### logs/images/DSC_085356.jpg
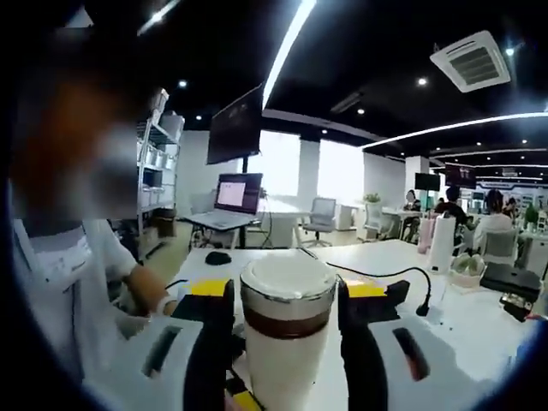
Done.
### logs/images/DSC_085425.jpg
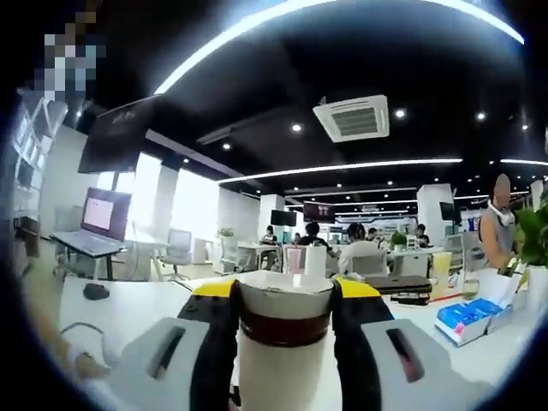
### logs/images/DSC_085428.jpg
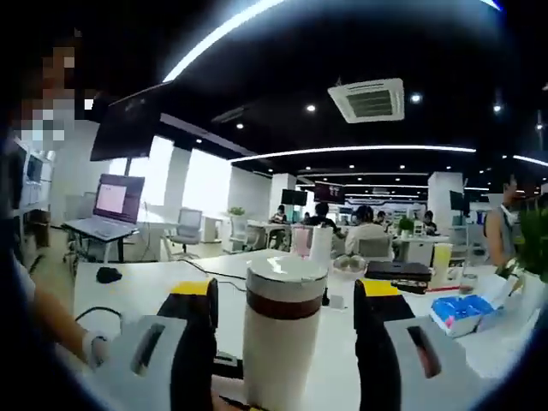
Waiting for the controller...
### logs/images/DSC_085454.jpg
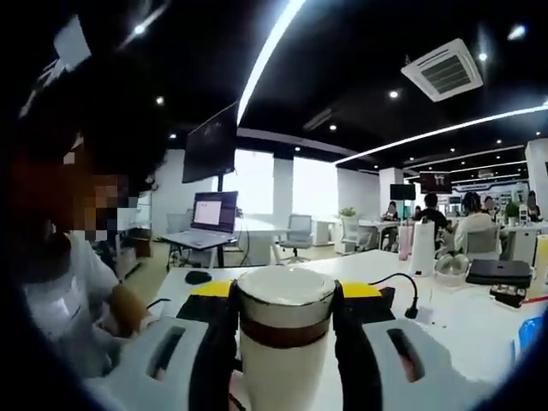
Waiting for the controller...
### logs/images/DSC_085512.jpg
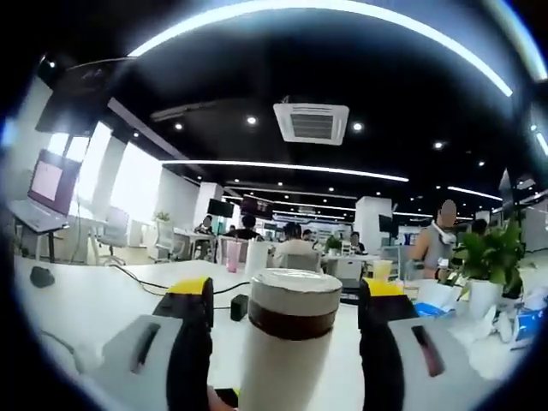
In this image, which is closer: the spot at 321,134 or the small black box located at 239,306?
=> I'd say the small black box located at 239,306.
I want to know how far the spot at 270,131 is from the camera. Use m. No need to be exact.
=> I'd estimate 3.2 metres.
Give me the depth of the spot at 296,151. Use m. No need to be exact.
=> I'd estimate 3.8 metres.
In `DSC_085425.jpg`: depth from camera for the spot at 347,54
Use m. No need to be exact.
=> It's about 1.5 metres away.
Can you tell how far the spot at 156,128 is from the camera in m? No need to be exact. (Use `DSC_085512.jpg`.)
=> About 3.1 metres.
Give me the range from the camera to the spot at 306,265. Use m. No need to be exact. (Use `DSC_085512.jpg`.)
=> 1.9 metres, roughly.
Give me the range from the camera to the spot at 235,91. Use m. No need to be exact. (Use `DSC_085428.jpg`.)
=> Its depth is about 2.6 metres.
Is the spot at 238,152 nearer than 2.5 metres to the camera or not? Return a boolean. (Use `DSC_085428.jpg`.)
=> False
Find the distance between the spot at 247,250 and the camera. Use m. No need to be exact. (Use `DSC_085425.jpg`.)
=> Looks like 3.4 metres.
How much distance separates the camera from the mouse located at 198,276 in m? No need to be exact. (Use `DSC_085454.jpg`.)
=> That's 0.5 metres.
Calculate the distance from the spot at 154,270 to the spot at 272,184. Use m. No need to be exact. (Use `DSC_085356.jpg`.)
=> It comes to 3.4 metres.
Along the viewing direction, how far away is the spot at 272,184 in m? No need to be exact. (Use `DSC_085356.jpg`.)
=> Depth: 4.6 metres.
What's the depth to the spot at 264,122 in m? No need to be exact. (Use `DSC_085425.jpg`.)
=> Around 3.0 metres.
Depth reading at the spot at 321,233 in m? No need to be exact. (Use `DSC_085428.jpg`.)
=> Roughly 0.8 metres.
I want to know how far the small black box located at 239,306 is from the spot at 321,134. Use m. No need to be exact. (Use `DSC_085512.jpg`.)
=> They're about 2.7 metres apart.
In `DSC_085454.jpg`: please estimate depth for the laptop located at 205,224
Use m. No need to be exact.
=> The camera is 0.9 metres from the laptop located at 205,224.
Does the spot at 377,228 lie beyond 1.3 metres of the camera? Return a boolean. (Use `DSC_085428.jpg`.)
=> True
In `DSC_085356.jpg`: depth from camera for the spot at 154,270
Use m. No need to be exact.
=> That's 1.6 metres.
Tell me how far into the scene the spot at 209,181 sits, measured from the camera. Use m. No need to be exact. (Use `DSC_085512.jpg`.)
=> Its depth is about 5.7 metres.
